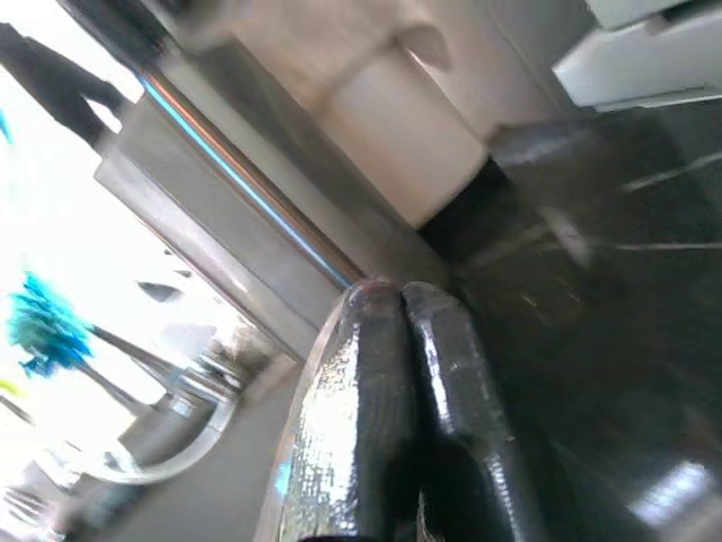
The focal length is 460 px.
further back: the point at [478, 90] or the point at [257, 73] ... point at [478, 90]
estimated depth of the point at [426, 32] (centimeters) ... 37.2
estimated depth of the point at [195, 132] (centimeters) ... 25.8
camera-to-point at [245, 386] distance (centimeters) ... 41.5
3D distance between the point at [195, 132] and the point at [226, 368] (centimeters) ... 23.3
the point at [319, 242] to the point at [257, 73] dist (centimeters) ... 12.5
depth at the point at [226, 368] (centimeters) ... 41.4
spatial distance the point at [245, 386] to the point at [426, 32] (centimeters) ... 34.8
